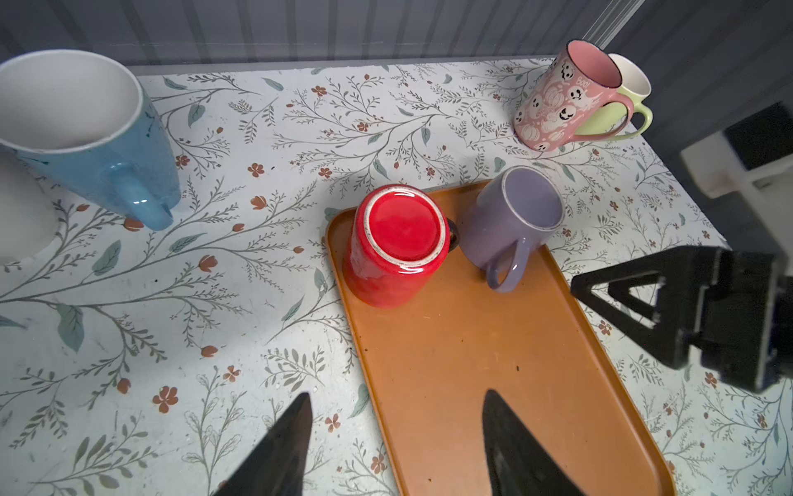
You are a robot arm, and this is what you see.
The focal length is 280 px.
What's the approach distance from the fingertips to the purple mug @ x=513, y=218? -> About 185mm.
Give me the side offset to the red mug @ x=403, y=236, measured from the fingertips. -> Right: 8mm.
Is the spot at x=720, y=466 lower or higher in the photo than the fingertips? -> Lower.
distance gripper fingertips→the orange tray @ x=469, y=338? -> About 219mm.
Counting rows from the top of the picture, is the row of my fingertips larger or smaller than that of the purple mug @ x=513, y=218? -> Larger.
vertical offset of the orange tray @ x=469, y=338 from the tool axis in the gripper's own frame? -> Down: 124mm.
